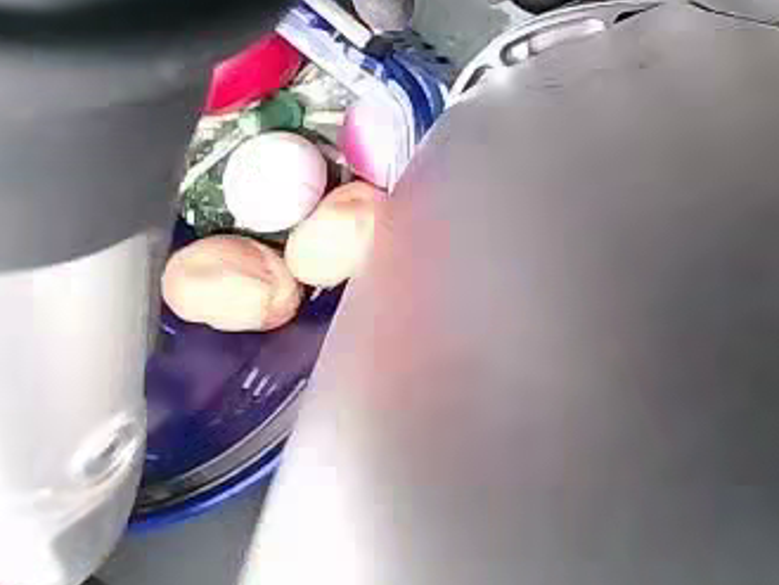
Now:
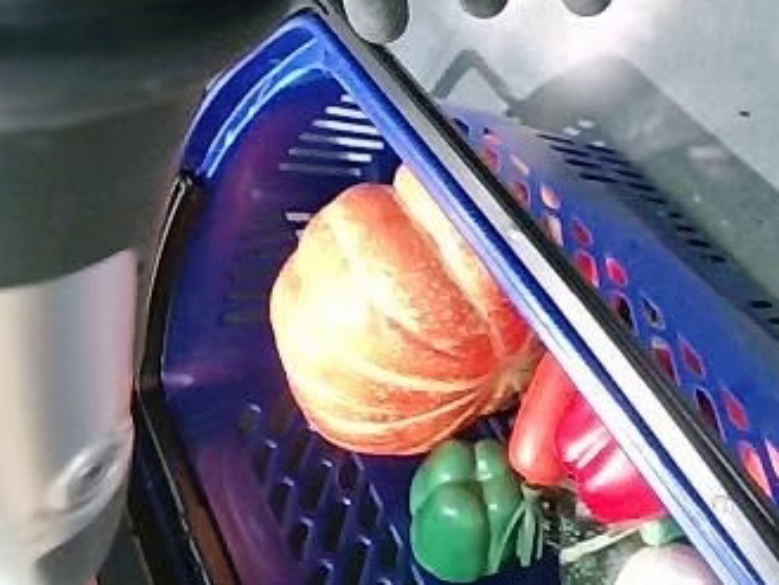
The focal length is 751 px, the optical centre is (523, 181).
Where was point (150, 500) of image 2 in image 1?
hidden
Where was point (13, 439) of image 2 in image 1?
on the gripper
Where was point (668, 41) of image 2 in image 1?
out of view
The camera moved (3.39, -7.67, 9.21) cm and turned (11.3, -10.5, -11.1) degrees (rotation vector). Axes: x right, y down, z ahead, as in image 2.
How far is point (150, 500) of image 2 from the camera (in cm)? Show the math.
Match in image 1: hidden, so can't triangulate
Depth: about 42.4 cm
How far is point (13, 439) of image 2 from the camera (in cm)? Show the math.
Match in image 1: it moves with the camera, so can't triangulate
Depth: about 6.5 cm
